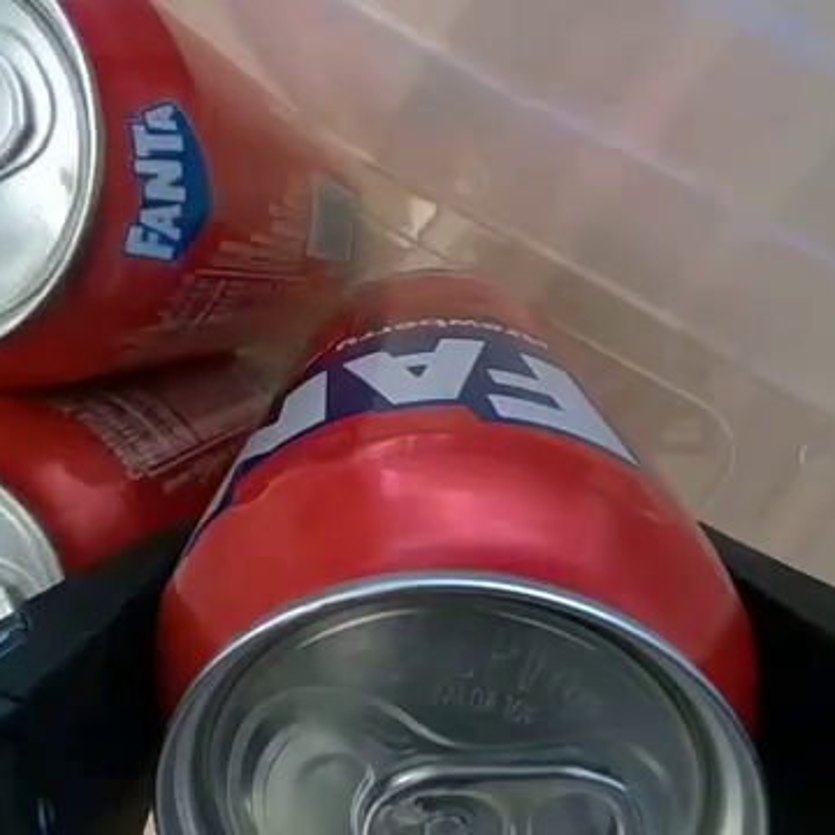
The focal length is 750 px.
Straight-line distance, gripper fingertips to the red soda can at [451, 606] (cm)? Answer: 4.9
